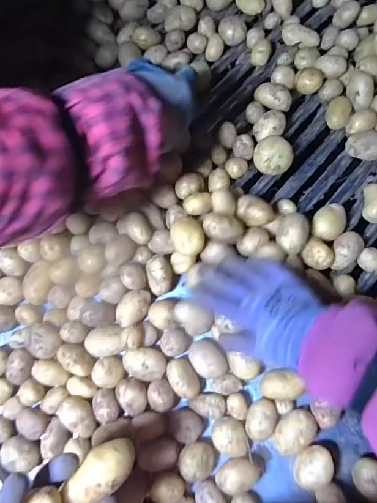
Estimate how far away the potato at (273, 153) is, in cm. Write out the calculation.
Endpoints: (253, 156), (293, 156)
Real size: about 5.6 cm
Apparent size = 293 - 253 = 40 px
Focal length: about 380 px
Depth = focal length * real size / apparent size = 380 * 5.6 / 40 = 53.2 cm
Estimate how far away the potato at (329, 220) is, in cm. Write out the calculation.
Endpoints: (330, 204), (330, 241)
Real size: about 4.9 cm
Apparent size = 241 - 204 = 37 px
Depth = focal length * real size / apparent size = 380 * 4.9 / 37 = 50.3 cm
